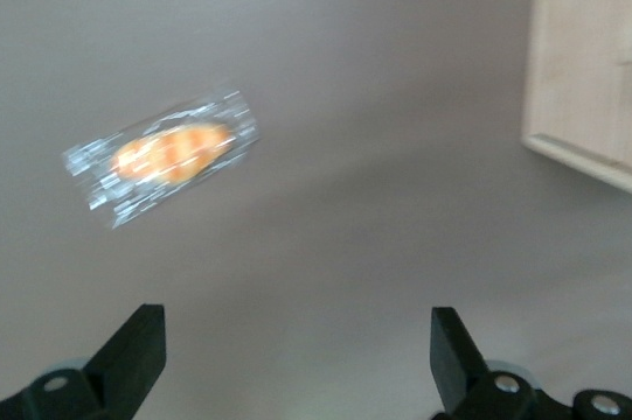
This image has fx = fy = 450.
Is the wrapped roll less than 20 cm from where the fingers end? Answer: no
